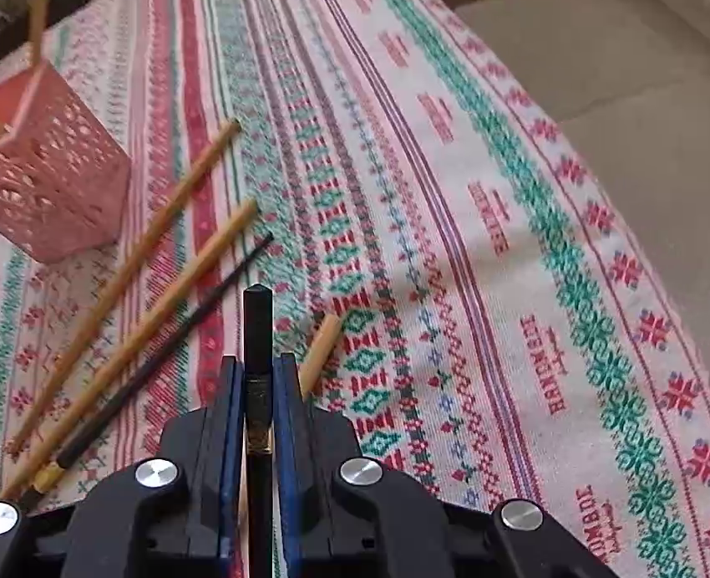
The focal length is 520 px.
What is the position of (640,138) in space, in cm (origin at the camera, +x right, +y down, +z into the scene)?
(38.5, -18.4, 58.4)

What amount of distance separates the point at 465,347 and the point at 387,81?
168 mm

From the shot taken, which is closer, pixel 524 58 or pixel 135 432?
pixel 135 432

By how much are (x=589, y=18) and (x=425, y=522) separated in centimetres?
87.7

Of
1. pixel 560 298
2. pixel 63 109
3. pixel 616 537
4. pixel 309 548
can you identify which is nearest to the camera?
pixel 309 548

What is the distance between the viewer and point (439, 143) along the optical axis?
250mm

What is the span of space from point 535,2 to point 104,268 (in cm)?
82.0

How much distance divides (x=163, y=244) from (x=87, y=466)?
0.13m

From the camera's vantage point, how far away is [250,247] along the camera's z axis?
0.827 ft

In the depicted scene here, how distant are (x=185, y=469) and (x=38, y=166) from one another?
0.21 metres

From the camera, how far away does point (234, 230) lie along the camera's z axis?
0.837 feet

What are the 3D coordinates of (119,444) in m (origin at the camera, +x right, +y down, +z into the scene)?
(-0.106, 0.075, 0.214)

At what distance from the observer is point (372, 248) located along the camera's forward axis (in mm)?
229

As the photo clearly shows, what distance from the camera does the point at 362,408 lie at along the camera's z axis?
0.20 m

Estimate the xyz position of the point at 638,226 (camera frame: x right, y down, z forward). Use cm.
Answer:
(33.6, -6.5, 53.5)

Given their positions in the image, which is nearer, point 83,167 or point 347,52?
point 83,167

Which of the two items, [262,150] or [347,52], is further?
[347,52]

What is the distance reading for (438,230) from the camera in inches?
8.77

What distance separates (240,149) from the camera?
0.951 feet

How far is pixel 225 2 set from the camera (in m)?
0.38

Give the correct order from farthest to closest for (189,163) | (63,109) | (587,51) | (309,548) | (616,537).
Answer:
1. (587,51)
2. (189,163)
3. (63,109)
4. (616,537)
5. (309,548)

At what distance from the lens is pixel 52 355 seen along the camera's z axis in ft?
0.82
